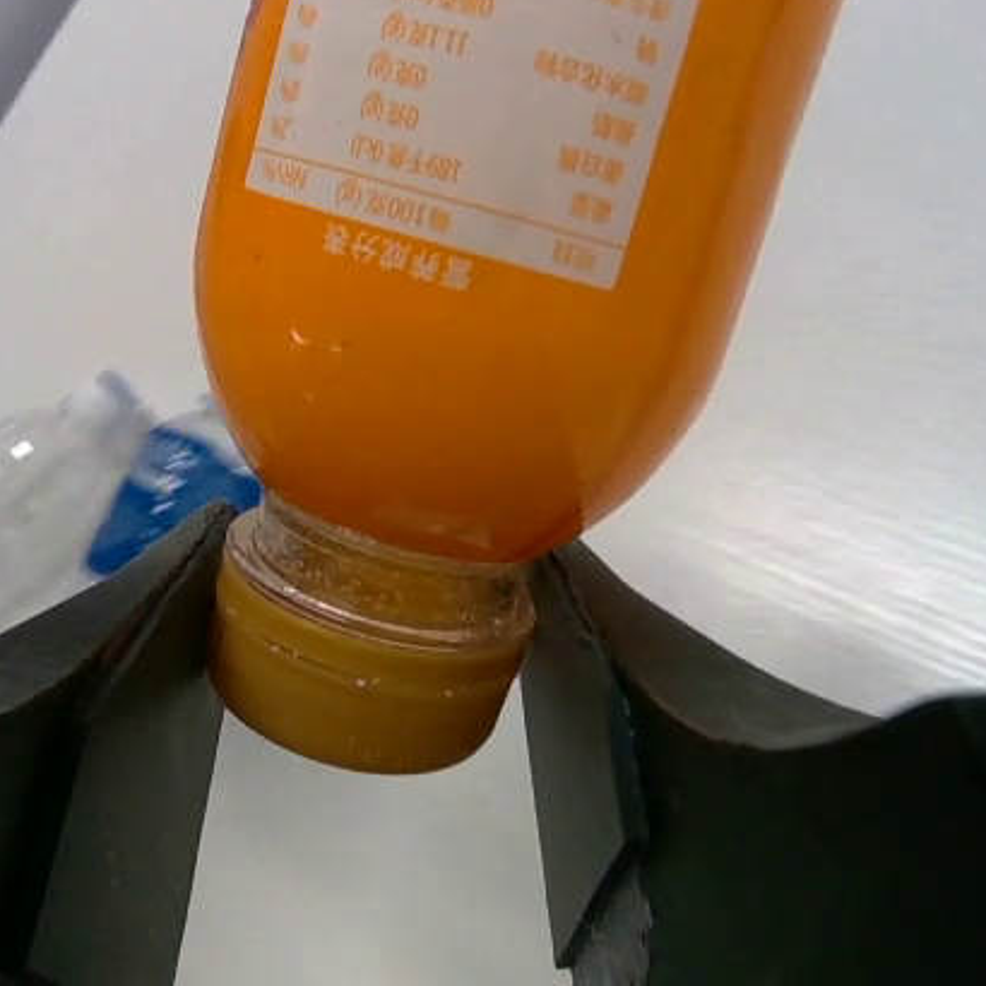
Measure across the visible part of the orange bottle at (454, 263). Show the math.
Actual span ≈ 5.8 cm
Edges: (207, 210), (731, 324)
Span in pixels = √((731 - 207)² + (324 - 210)²) = 536 px
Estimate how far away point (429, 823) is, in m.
0.354
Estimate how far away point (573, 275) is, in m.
0.089
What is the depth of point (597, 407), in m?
0.095
